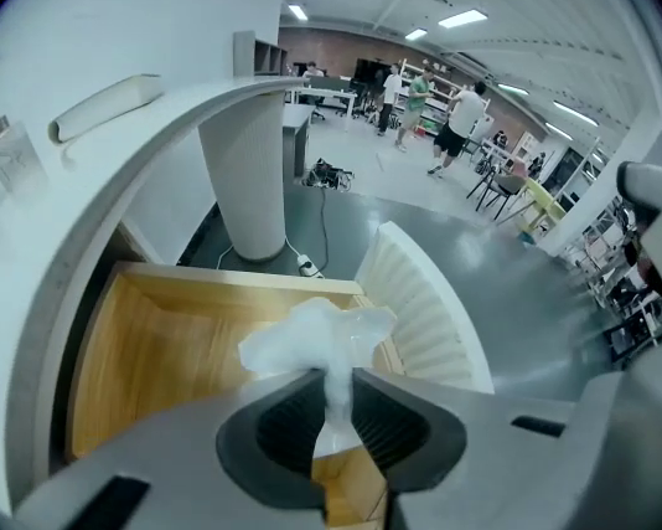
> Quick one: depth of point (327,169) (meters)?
approx. 1.994 meters
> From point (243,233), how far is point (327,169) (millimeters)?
approx. 1583 millimeters
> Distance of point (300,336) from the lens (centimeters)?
approx. 10.6 centimeters
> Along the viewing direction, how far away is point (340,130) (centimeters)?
approx. 331.1 centimeters
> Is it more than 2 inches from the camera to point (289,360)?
yes
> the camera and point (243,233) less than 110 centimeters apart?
yes
